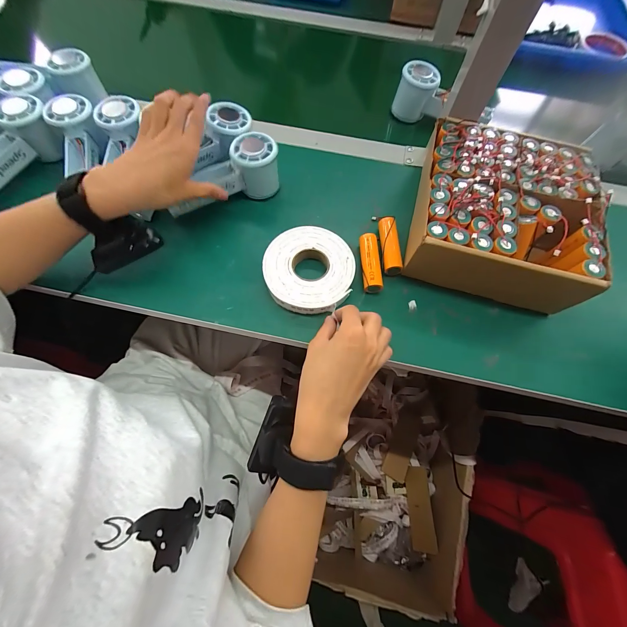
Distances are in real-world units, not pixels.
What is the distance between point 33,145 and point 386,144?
487mm

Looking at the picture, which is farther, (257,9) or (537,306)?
(257,9)

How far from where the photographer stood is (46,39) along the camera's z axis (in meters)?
0.74

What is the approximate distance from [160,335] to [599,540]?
75.3 cm

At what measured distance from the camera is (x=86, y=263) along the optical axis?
1.128 ft

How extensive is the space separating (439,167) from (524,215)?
0.10 m

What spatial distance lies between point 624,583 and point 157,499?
0.63 meters

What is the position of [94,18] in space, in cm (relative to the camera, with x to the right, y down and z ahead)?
(-53.5, -72.0, 69.6)

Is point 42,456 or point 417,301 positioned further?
point 417,301

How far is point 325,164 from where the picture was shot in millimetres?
419

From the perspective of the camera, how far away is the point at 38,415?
0.619 feet

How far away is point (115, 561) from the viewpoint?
0.481ft

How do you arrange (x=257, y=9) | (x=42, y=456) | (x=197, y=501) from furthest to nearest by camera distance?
(x=257, y=9) → (x=197, y=501) → (x=42, y=456)

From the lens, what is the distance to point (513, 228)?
29.4 centimetres

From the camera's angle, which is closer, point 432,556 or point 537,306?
point 537,306

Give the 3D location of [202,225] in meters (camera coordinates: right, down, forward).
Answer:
(-0.144, -0.114, 0.370)

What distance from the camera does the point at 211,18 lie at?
803 millimetres

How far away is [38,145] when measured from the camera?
37.7 centimetres

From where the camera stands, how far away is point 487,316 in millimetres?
334

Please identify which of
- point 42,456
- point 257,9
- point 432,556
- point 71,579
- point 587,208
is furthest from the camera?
point 432,556

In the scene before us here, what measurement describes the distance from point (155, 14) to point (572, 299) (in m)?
0.94

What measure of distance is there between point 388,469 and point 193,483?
640mm

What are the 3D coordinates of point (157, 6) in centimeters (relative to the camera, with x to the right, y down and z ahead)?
(-33.0, -64.9, 60.3)
